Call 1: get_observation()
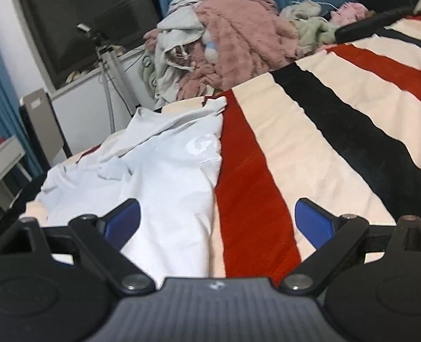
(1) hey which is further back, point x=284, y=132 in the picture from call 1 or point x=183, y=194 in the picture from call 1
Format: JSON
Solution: {"result": "point x=284, y=132 in the picture from call 1"}
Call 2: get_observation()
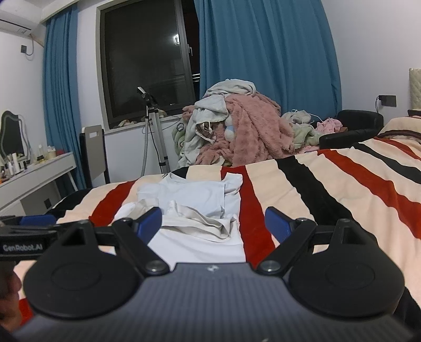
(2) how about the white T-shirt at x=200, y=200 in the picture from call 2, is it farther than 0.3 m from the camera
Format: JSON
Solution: {"result": true}
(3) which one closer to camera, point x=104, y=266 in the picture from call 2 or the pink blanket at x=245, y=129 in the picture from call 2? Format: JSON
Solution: {"result": "point x=104, y=266 in the picture from call 2"}
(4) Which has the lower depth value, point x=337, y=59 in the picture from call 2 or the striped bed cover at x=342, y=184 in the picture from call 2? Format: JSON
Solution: {"result": "striped bed cover at x=342, y=184 in the picture from call 2"}
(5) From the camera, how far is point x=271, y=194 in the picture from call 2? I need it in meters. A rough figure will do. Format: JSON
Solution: {"result_m": 0.54}
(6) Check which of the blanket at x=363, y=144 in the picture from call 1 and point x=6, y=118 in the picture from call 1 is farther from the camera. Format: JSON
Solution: {"result": "point x=6, y=118 in the picture from call 1"}
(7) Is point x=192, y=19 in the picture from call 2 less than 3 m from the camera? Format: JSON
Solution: {"result": true}
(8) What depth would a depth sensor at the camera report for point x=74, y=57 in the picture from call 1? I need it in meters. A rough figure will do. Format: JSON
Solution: {"result_m": 1.77}
